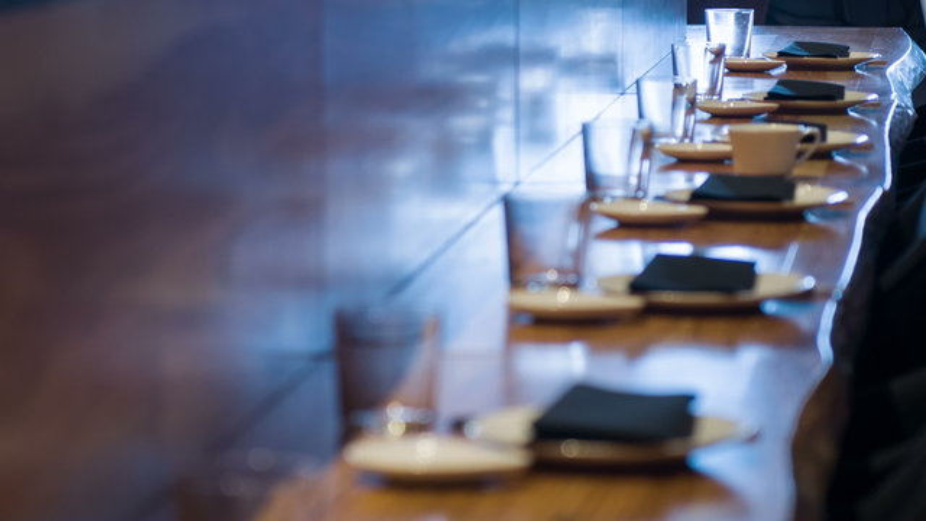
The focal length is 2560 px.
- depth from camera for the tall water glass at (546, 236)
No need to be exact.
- Roughly 2.5 m.
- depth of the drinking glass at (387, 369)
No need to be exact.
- 2.0 m from the camera.
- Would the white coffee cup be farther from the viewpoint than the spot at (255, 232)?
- Yes
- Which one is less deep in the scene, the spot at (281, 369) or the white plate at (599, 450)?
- Should be the white plate at (599, 450).
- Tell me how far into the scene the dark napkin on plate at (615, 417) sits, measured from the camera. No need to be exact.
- Its depth is about 2.0 m.
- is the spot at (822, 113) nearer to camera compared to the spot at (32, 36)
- No
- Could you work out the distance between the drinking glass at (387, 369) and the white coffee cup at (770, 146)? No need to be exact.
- approx 1.6 m
